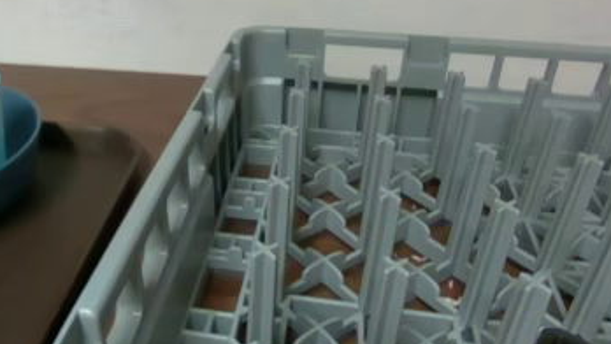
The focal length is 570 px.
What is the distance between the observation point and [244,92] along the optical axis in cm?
45.7

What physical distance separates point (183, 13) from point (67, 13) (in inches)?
5.00

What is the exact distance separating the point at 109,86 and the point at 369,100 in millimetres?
285

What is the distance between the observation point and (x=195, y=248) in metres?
0.315

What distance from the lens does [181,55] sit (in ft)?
1.965

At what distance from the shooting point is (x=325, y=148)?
475mm

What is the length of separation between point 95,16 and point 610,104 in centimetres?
47.6

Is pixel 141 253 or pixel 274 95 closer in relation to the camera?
pixel 141 253

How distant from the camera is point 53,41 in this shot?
596 mm

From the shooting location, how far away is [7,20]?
1.921ft

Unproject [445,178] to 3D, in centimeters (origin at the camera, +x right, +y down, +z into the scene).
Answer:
(9.6, 0.4, 41.4)

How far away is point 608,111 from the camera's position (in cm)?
42.8

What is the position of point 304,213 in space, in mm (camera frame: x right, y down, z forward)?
(-2, 29, 404)

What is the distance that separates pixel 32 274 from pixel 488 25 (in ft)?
1.527

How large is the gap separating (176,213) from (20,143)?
0.184 m

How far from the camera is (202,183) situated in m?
0.335

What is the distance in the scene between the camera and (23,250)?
0.347m

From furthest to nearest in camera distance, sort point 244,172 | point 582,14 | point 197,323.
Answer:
point 582,14, point 244,172, point 197,323

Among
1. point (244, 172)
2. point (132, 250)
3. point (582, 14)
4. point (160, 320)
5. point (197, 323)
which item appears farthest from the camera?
point (582, 14)

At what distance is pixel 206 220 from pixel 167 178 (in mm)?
83

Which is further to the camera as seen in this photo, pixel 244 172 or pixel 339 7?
pixel 339 7

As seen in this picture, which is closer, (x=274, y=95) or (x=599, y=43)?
(x=274, y=95)

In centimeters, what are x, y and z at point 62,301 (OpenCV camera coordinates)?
(-14.0, 7.5, 31.3)
